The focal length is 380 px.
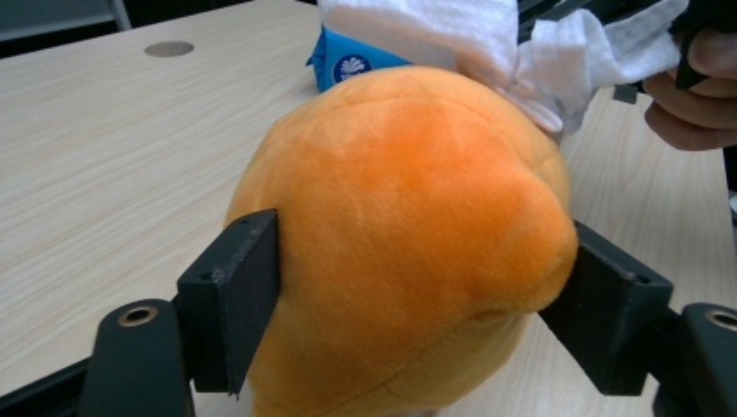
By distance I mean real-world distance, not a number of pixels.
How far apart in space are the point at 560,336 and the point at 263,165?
0.082 metres

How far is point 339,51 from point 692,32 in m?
0.232

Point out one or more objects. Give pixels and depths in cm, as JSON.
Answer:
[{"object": "plush toy", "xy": [400, 200], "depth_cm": 7.2}]

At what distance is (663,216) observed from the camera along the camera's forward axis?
0.250 meters

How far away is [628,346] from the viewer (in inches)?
2.74

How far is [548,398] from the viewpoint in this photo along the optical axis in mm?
156

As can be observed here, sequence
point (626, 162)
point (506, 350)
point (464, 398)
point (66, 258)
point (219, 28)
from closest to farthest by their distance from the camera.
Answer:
1. point (506, 350)
2. point (464, 398)
3. point (66, 258)
4. point (626, 162)
5. point (219, 28)

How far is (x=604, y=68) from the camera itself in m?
0.106

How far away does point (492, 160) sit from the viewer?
0.072 metres

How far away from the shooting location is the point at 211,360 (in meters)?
0.065

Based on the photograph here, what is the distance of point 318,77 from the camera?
325mm

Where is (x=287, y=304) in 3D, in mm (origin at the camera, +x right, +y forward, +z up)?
(-18, 86, -22)

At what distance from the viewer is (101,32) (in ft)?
5.640

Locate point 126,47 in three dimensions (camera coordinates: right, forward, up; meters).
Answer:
(-0.261, 0.402, 0.173)

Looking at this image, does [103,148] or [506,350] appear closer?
[506,350]

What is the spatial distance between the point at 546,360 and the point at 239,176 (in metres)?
0.207

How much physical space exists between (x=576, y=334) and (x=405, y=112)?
0.060m

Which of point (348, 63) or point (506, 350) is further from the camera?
point (348, 63)
